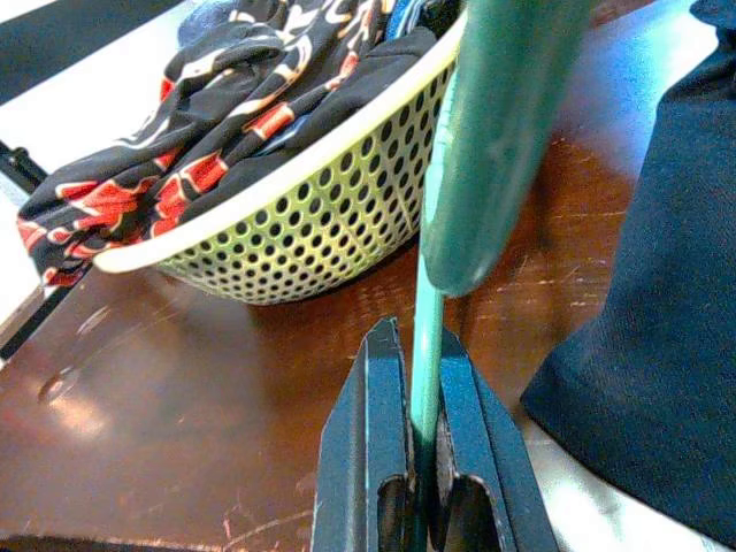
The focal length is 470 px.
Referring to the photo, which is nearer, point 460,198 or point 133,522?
point 460,198

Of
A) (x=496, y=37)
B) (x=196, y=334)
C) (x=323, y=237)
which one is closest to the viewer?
(x=496, y=37)

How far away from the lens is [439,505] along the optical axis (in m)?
0.069

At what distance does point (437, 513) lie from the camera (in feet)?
0.228

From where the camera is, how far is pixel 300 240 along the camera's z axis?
21.4 cm

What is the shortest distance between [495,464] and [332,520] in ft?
0.079

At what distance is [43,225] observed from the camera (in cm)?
22.1

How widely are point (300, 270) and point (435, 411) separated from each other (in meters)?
0.164

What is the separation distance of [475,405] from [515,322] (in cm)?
10.3

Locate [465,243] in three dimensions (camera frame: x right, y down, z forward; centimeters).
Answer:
(1.3, -0.4, 6.1)

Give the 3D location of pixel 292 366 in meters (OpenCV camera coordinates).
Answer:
(-0.040, 0.051, 0.246)

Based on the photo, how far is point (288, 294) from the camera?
24.7 cm

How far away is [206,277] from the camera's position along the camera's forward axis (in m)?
0.225

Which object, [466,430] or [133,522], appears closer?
[466,430]

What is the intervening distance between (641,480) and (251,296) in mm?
188

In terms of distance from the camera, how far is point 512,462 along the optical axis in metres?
0.067

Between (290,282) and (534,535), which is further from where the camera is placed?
(290,282)

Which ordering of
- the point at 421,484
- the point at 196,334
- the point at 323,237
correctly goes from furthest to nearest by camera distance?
the point at 196,334 → the point at 323,237 → the point at 421,484

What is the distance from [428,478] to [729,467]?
87 mm

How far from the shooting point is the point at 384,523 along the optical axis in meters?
0.063

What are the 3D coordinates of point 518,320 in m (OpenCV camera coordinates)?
(0.056, 0.018, 0.172)

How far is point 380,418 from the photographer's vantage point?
0.073 m
